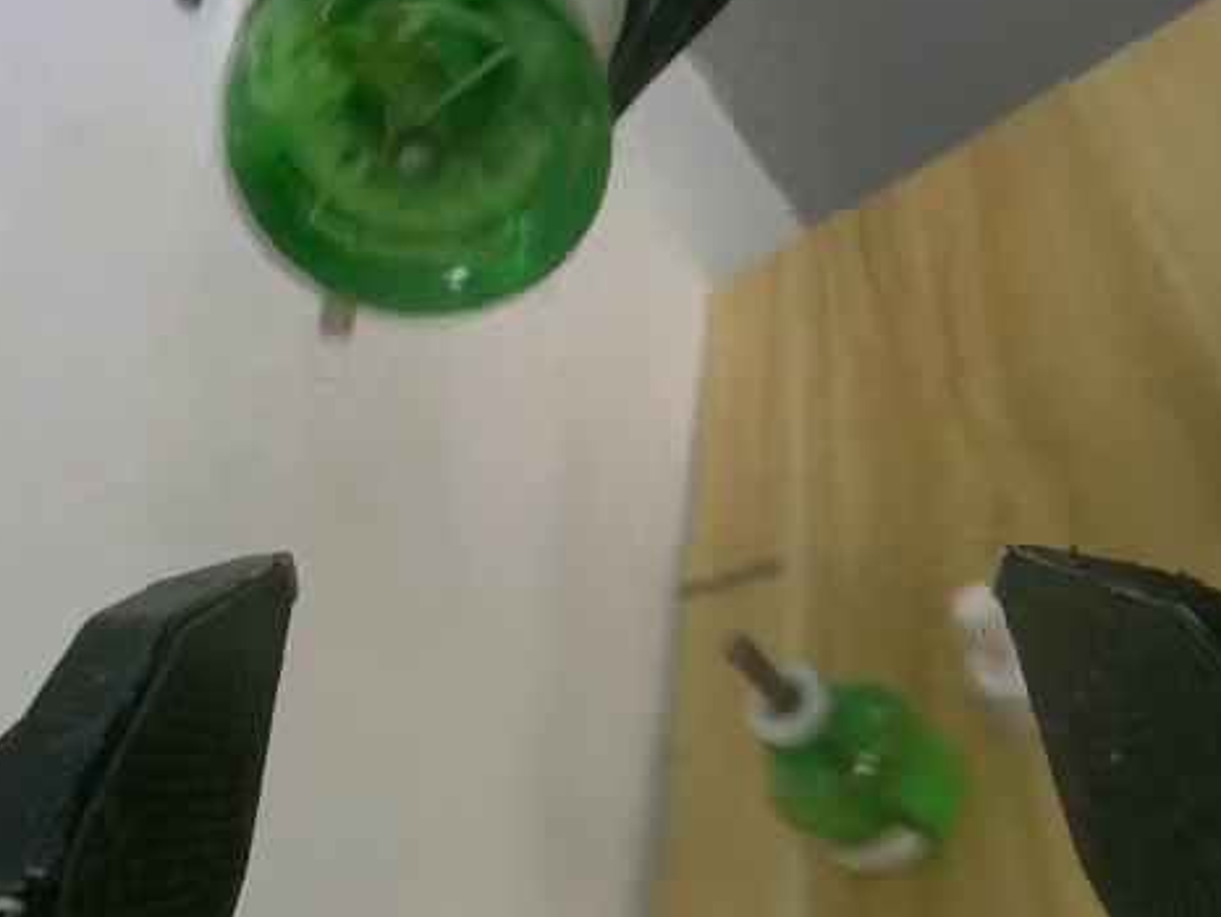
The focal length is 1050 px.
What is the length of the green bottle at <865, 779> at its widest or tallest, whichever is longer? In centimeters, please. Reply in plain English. Taking its longest dimension, the green bottle at <865, 779> measures about 7.1 centimeters.
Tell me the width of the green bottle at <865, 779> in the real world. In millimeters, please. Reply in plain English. In reality, the green bottle at <865, 779> is 39 millimeters wide.
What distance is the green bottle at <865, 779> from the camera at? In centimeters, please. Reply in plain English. Measured from the camera, the green bottle at <865, 779> is 24.7 centimeters away.
